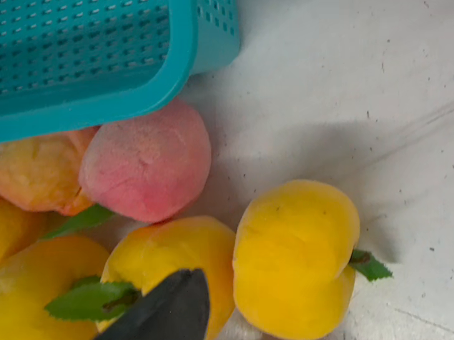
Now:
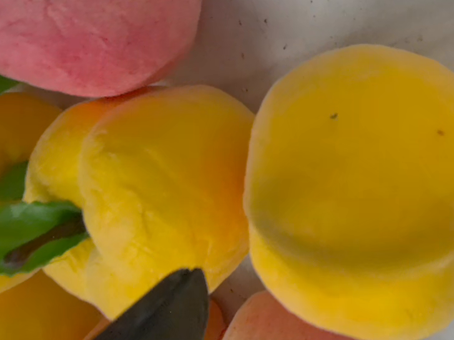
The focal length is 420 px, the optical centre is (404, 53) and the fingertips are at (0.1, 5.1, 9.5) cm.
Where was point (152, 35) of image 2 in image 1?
[186, 184]
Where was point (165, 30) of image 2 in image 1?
[192, 182]
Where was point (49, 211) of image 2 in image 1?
[119, 288]
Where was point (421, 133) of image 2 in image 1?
[318, 216]
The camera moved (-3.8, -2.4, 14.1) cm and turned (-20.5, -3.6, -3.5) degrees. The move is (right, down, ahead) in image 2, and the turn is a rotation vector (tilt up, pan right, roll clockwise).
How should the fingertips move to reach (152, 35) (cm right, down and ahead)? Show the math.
In image 1: (186, 184)
Lens distortion: small
With the camera's turn undone = (186, 184) rotated by (20.5, 3.6, 3.5) degrees = (224, 17)
Disparity in x = 224 - 152 = 72 px
Pixels from centre = 224 - 404 = -180 px
Depth = (focal length * move right - pixels from centre * move ahead) / disparity = (420 * (-3.8) - (-180) * 14.1) / 72 = (-1596 - (-2538)) / 72 = 942 / 72 = 13.1 cm
Right of the camera = (x - centre x) * depth / focal length = (152 - 404) * 13.1 / 420 = -7.9 cm
Down from the camera = (y - centre y) * depth / focal length = (35 - 53) * 13.1 / 420 = -0.6 cm
Offset = (right, down, depth) - fingertips = (-7.9, -0.6, 13.1) - (0.1, 5.1, 9.5) = (-8.0, -5.7, 3.6) cm
Between the fingers? no
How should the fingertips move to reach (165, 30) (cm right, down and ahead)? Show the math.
In image 1: (192, 182)
Lens distortion: small
With the camera's turn undone = (192, 182) rotated by (20.5, 3.6, 3.5) degrees = (229, 15)
Disparity in x = 229 - 165 = 64 px
Pixels from centre = 229 - 404 = -175 px
Depth = (focal length * move right - pixels from centre * move ahead) / disparity = (420 * (-3.8) - (-175) * 14.1) / 64 = (-1596 - (-2467.5)) / 64 = 871.5 / 64 = 13.6 cm
Right of the camera = (x - centre x) * depth / focal length = (165 - 404) * 13.6 / 420 = -7.7 cm
Down from the camera = (y - centre y) * depth / focal length = (30 - 53) * 13.6 / 420 = -0.7 cm
Offset = (right, down, depth) - fingertips = (-7.7, -0.7, 13.6) - (0.1, 5.1, 9.5) = (-7.8, -5.8, 4.1) cm
Between the fingers? no
